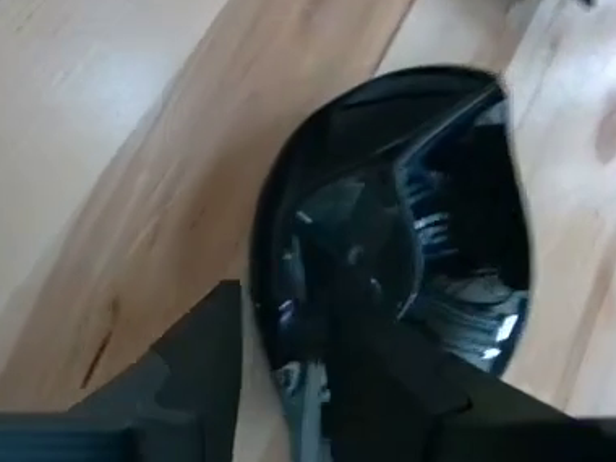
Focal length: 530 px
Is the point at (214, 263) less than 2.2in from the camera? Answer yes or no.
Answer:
No.
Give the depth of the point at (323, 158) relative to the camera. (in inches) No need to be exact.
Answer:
The camera is 4in from the point at (323, 158).
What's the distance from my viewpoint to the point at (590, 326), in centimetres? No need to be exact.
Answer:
22cm or so.
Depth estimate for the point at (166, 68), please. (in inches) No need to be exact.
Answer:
That's 4in.
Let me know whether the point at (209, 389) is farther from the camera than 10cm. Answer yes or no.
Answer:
No.
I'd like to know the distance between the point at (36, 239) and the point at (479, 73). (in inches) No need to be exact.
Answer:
Approximately 4in.
